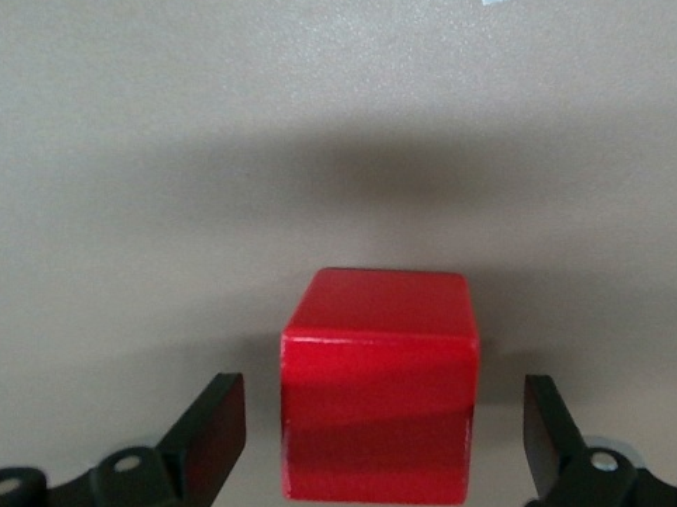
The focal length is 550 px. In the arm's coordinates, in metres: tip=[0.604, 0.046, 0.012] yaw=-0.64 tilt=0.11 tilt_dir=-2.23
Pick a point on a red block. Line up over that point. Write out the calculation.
Red block: at (375, 407)
Spot straight below the gripper: (384, 392)
Error right in the picture ≈ -0.001 m
Error up in the picture ≈ 0.013 m (measured in the arm's xy plane; from this camera angle, the point appears below the landing spot)
Picture right, in the arm's axes = (cos(yaw), sin(yaw)) = (cos(-0.64), sin(-0.64)) = (0.802, -0.597)
Picture up, in the arm's axes = (-sin(yaw), cos(yaw)) = (0.597, 0.802)
Move = error right * picture right + error up * picture up = -0.001 * (0.802, -0.597) + 0.013 * (0.597, 0.802) = (0.007, 0.011) m
Goal = tip + move = (0.604, 0.046) + (0.007, 0.011) = (0.611, 0.057) m
Length of the move = sqrt(0.007^2 + 0.011^2) = 0.013 m
Lined up already (within 0.02 m)? 0.013 < 0.02, so yes
